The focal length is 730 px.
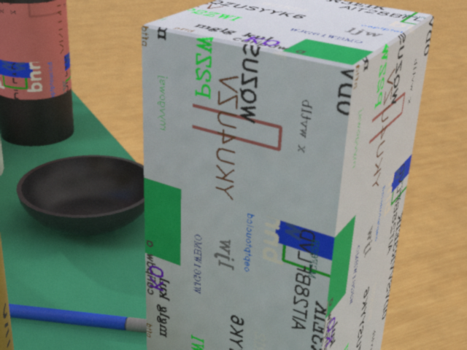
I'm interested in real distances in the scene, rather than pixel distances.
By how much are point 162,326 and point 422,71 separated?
0.395 ft

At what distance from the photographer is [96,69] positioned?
324.4 centimetres

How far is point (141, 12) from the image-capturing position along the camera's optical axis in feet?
13.85

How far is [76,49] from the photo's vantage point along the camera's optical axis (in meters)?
3.50

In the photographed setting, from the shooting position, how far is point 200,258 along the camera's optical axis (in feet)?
0.74

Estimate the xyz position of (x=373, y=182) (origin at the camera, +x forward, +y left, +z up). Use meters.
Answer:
(0.217, -0.042, -0.002)

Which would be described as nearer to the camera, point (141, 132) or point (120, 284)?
point (120, 284)

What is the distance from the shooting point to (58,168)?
50.5 cm

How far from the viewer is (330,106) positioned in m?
0.18

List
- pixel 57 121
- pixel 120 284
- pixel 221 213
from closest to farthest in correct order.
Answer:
pixel 221 213 < pixel 120 284 < pixel 57 121

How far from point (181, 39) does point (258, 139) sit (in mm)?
35

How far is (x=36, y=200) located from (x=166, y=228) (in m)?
0.28

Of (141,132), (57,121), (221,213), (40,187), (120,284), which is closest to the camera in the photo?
(221,213)

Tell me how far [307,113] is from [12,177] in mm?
394

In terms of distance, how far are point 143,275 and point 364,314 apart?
8.08 inches

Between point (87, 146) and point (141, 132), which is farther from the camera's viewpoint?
point (141, 132)

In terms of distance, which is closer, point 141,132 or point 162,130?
point 162,130

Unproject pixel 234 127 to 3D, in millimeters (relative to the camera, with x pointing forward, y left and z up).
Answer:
(201, 0, 13)

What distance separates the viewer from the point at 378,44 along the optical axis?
0.20 meters

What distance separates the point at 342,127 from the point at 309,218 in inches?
1.16

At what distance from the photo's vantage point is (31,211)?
0.45 m

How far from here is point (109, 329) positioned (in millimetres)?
383

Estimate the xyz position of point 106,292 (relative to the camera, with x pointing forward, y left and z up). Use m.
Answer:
(0.413, 0.072, -0.066)
